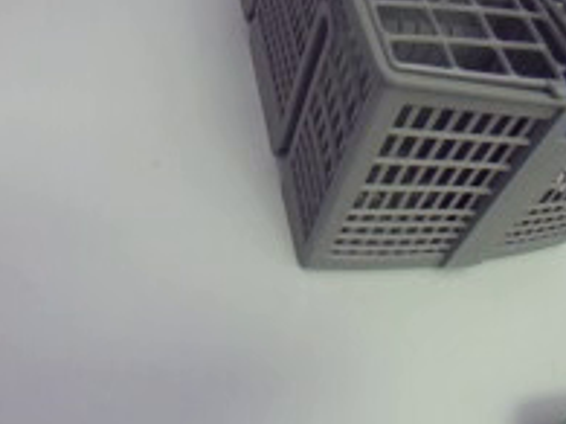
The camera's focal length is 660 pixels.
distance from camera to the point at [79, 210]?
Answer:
0.279m.
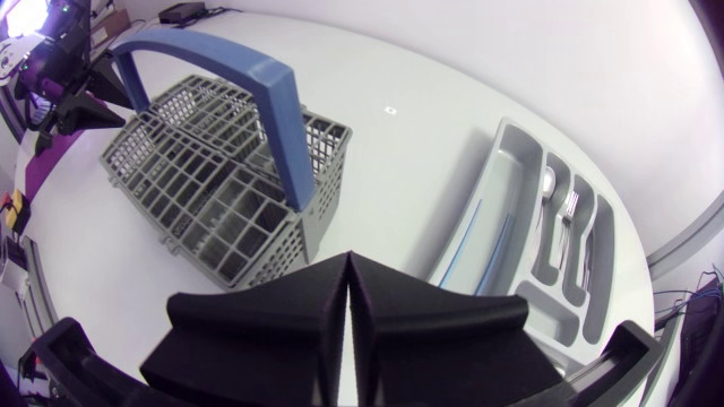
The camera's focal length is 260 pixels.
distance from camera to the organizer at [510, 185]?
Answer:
0.341m.
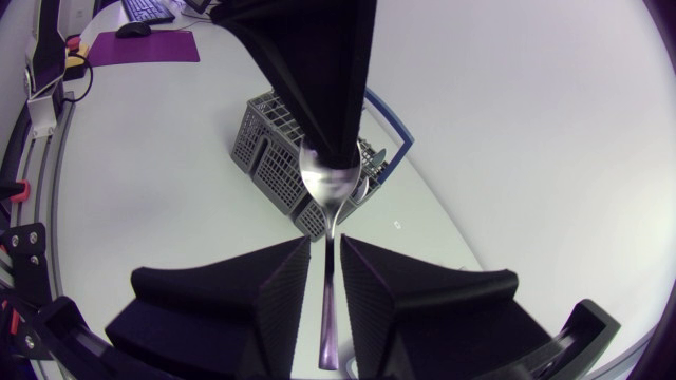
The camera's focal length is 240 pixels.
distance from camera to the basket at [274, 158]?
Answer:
0.343m.
